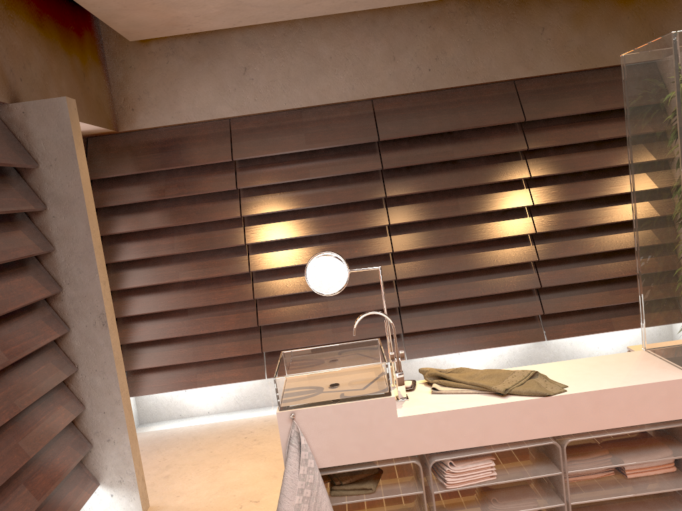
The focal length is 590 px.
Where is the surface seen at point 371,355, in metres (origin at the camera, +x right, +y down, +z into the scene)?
(0.13, 0.41, 2.43)

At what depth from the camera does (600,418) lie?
2.12 m

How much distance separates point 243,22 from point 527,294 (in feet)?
8.52

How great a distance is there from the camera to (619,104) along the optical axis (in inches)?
155

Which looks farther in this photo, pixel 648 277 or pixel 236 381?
pixel 236 381

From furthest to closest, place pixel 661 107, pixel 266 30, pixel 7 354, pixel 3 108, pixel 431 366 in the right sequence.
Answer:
pixel 431 366
pixel 266 30
pixel 3 108
pixel 7 354
pixel 661 107

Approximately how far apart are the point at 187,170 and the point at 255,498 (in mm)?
2179

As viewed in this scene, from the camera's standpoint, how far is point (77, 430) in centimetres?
277

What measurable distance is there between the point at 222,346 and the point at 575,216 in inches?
102

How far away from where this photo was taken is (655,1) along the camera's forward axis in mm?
3924

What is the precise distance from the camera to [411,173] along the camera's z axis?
4.02 m

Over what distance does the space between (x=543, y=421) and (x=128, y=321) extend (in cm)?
297

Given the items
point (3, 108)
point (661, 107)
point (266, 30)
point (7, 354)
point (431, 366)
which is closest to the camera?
point (661, 107)

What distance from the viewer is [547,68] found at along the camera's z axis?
156 inches

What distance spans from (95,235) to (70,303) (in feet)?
1.09

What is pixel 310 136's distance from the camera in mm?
3954

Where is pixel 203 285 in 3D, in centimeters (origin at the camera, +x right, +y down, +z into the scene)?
(-95, 21, 408)

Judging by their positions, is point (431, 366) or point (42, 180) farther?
point (431, 366)

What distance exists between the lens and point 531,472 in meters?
2.18

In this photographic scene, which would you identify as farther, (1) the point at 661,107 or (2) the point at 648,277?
(2) the point at 648,277

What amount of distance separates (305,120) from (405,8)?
3.21 feet

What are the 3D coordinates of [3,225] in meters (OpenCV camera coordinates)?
(-1.39, -0.12, 2.43)

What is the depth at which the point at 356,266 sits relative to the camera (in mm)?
4080
